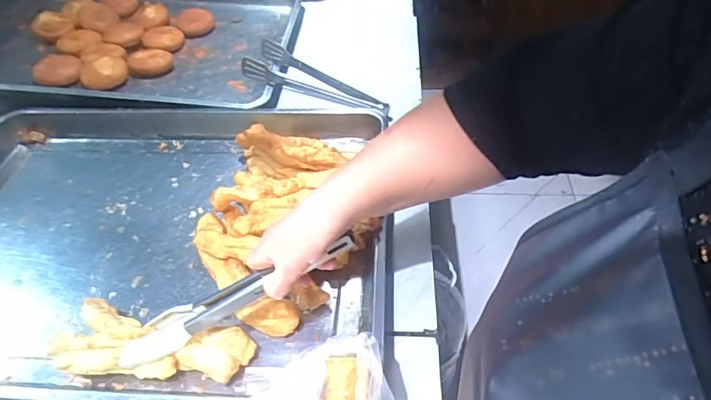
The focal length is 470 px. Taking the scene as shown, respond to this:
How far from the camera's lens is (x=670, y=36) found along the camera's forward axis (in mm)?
236

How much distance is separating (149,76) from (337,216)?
27.86 inches

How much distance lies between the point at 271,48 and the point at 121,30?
1.265 ft

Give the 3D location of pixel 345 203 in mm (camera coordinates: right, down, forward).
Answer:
(-9, 3, 443)

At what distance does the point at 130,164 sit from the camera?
2.626ft

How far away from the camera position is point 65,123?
85.5 centimetres

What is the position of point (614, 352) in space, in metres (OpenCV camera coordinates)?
(0.092, 0.054, 0.167)

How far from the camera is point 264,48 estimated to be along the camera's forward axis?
932mm

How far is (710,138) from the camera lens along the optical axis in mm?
179

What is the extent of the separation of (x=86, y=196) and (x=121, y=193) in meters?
0.056

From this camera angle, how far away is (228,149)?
0.823 meters

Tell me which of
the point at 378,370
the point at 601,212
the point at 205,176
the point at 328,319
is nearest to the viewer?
the point at 601,212

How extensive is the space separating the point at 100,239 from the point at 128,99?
27.7 centimetres

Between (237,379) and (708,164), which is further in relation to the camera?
(237,379)

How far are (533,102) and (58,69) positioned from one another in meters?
0.938

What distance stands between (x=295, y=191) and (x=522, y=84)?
39.5 cm

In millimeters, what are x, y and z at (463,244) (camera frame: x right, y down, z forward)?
(418, 173, 1806)

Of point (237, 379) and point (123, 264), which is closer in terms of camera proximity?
point (237, 379)

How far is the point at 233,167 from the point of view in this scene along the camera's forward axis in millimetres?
797

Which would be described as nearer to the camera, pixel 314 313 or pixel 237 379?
pixel 237 379

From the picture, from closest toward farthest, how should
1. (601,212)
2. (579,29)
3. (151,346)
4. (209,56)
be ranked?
1. (601,212)
2. (579,29)
3. (151,346)
4. (209,56)

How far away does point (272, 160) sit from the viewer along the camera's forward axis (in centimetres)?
74.5

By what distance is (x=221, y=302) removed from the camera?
1.751 feet
